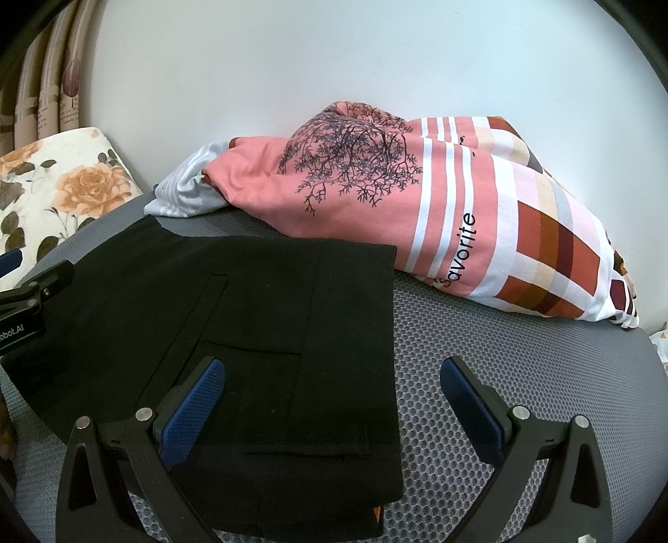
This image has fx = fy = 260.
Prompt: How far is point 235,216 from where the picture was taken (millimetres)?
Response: 322 mm

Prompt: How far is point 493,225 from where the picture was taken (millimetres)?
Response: 191 mm

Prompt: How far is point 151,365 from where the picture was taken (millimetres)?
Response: 116 mm

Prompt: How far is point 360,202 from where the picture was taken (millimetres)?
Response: 215 mm

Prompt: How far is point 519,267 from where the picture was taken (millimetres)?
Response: 190 mm

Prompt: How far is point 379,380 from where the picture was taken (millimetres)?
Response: 107 mm

